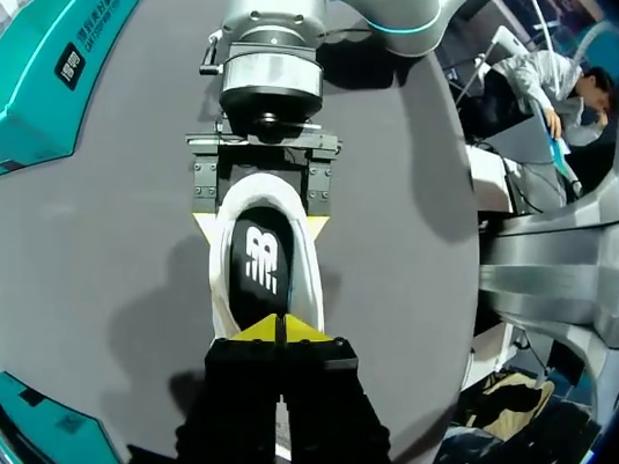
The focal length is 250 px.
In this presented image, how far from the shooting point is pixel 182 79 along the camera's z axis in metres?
0.246

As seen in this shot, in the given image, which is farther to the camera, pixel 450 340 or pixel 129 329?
pixel 450 340

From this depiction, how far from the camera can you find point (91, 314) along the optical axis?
0.199m

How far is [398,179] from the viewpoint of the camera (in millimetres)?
306

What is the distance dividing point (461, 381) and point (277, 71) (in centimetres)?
51.1

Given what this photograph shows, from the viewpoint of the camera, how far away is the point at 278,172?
0.884 feet

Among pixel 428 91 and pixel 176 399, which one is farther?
pixel 428 91

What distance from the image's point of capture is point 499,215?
0.684m

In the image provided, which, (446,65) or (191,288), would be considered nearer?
(191,288)

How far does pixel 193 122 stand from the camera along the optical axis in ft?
0.814

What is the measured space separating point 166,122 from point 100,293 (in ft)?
0.740

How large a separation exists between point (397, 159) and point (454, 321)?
261 mm

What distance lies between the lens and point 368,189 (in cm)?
29.4

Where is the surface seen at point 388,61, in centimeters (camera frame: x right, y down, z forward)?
(13.8, -28.3, 32.4)

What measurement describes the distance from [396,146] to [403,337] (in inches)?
10.22

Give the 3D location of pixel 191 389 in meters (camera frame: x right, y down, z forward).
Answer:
(-0.138, 0.191, 0.225)

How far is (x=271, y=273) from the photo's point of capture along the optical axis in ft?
0.717

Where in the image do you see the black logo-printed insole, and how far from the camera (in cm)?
(260, 266), 21.6 cm
